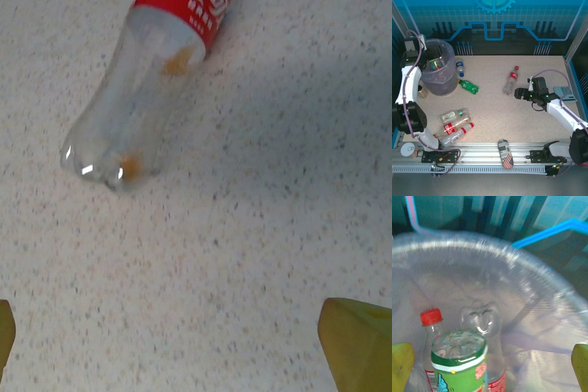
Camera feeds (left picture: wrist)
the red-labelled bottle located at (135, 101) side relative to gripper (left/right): left
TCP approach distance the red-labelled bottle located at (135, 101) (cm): 16
